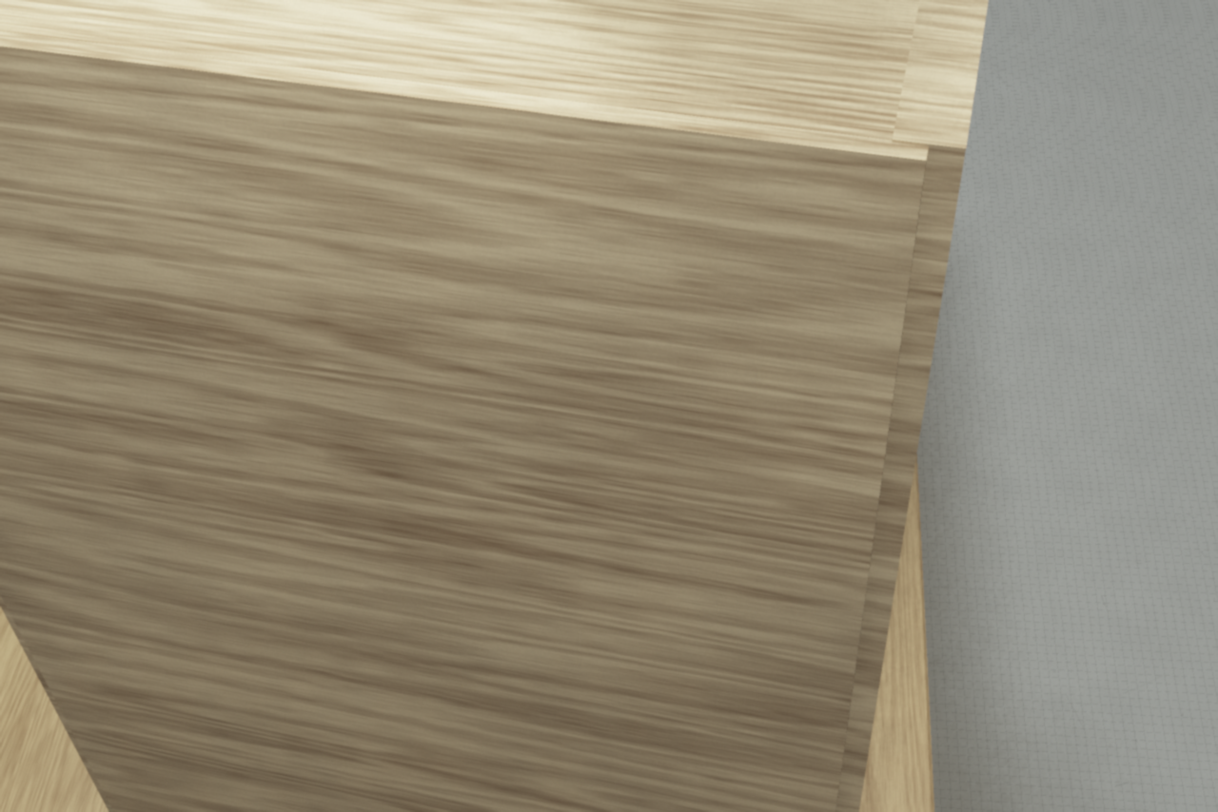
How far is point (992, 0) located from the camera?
2.704m

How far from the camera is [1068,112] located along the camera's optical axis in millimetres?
2502

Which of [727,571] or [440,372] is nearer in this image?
[440,372]

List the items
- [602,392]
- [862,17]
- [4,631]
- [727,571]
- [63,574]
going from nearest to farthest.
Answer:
[862,17] < [602,392] < [727,571] < [63,574] < [4,631]

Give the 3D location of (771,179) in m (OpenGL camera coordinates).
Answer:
(0.026, 0.037, -0.268)

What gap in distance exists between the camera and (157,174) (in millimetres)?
302

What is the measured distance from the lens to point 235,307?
0.324 meters

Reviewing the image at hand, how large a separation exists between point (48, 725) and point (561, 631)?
2.175 ft

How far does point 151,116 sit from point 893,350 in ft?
0.449

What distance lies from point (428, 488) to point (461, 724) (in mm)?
97

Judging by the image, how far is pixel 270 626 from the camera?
0.411 meters

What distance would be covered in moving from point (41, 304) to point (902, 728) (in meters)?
0.687

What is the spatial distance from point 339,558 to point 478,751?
0.081 m

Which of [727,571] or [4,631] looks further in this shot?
[4,631]

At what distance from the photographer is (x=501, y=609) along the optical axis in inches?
15.00

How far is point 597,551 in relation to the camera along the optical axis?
35.6cm

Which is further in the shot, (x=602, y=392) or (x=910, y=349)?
(x=602, y=392)

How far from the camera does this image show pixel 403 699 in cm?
42.3

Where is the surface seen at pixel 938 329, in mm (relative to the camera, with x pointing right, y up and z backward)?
(440, 102, -2204)

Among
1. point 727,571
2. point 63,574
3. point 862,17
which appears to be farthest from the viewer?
point 63,574

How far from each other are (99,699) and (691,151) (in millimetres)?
279

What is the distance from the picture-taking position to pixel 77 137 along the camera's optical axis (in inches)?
11.79

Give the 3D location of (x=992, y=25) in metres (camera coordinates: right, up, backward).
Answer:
(0.618, 0.613, -2.658)
